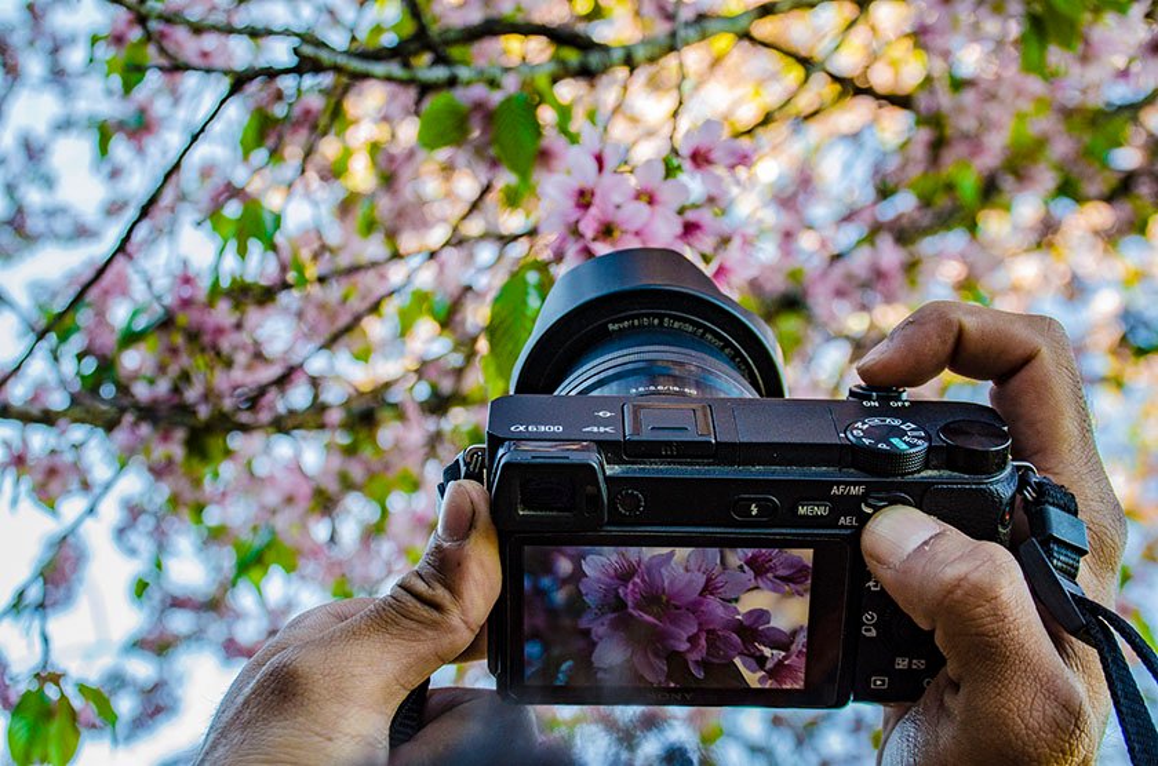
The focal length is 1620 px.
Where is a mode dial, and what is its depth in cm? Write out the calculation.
Pixel: (888, 445)
Edge pixels: (845, 437), (928, 452)
Size in the image = sqrt((928 - 845)^2 + (452 - 437)^2) = 84 px
Real size: about 1.9 cm
Distance = focal length * real size / size in the image = 1620 * 1.9 / 84 = 36.6 cm
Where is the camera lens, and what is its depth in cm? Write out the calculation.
Pixel: (647, 334)
Edge pixels: (536, 328), (776, 345)
Size in the image = sqrt((776 - 536)^2 + (345 - 328)^2) = 241 px
Real size: about 6.2 cm
Distance = focal length * real size / size in the image = 1620 * 6.2 / 241 = 41.7 cm
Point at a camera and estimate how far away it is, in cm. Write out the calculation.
Pixel: (707, 506)
Edge pixels: (463, 452), (1005, 543)
Size in the image = sqrt((1005 - 463)^2 + (543 - 452)^2) = 550 px
Real size: about 12.5 cm
Distance = focal length * real size / size in the image = 1620 * 12.5 / 550 = 36.8 cm
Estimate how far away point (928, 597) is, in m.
0.341
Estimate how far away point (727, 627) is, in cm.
37.5
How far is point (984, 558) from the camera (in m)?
0.339
